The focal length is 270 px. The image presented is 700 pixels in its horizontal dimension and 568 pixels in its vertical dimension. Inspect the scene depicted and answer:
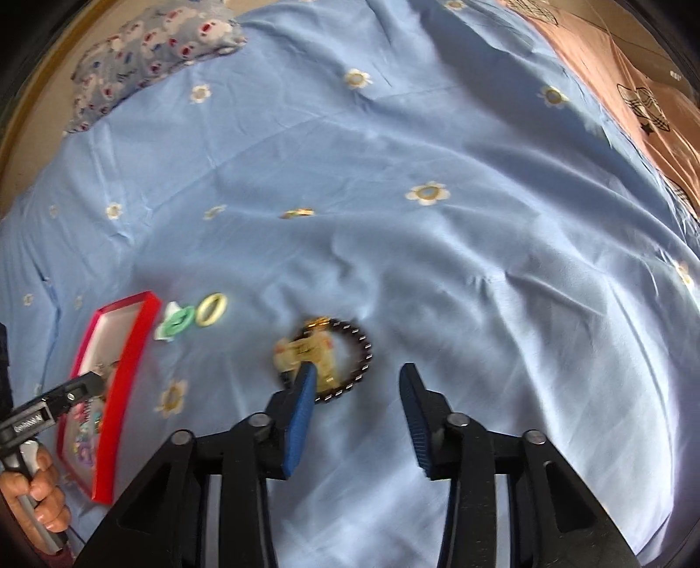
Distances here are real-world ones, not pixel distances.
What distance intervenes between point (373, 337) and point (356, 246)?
0.086 m

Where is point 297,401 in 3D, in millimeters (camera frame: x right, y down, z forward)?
(-21, 36, 89)

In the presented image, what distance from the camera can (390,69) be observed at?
1.103 feet

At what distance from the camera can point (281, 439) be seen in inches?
2.82

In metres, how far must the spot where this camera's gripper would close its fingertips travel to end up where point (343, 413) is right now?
0.038

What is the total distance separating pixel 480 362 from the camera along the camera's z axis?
138 millimetres

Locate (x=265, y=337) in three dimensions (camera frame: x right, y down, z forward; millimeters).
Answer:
(-73, 30, 207)

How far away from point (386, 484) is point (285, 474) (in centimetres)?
7.4

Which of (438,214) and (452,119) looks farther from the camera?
(452,119)

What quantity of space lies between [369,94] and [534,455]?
0.480m

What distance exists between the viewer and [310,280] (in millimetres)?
224

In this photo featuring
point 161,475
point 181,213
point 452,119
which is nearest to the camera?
point 161,475

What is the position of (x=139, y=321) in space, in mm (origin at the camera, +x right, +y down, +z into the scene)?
(-274, 27, 259)

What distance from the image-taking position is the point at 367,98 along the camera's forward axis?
0.348 m

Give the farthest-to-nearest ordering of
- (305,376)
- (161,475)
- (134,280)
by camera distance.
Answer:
(134,280) → (305,376) → (161,475)

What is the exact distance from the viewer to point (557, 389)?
0.112 meters

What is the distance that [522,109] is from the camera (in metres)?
0.269

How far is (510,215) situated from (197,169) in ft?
1.750

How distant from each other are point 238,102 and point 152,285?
0.370 metres

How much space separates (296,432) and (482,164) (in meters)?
0.363

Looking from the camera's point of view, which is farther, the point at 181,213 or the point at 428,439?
the point at 181,213

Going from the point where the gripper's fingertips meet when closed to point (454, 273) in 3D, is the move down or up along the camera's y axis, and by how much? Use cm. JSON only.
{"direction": "up", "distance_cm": 5.5}

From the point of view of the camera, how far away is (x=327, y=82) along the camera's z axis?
0.351 metres

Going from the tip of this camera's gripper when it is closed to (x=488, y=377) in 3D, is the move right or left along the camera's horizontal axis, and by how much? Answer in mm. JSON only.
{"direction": "right", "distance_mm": 72}

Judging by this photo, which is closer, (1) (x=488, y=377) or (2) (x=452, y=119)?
(1) (x=488, y=377)

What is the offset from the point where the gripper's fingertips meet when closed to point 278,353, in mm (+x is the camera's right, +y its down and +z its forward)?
(-50, -3, 33)

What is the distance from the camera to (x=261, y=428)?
0.073 meters
